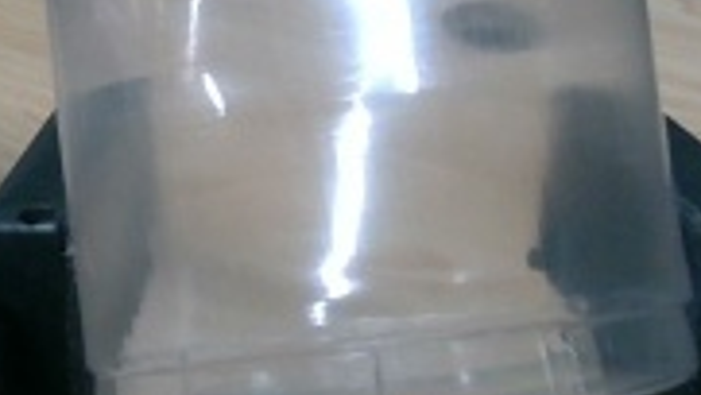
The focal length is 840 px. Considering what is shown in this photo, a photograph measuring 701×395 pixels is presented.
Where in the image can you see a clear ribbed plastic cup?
(338, 36)

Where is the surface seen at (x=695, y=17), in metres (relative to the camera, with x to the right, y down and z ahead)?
(0.177, -0.094, 0.448)

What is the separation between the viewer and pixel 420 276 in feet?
0.243

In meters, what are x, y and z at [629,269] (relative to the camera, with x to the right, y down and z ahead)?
(0.024, 0.006, 0.078)

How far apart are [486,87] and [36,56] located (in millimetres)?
349

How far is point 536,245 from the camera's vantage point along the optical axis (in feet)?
0.249

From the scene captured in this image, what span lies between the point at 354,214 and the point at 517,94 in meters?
0.018

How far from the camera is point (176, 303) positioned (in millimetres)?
74

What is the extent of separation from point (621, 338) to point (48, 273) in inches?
2.02

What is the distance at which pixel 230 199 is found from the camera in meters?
0.074

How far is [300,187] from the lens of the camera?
0.074 m

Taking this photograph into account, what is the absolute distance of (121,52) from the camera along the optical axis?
0.074 meters

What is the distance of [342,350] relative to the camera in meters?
0.073

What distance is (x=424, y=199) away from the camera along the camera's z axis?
75 mm
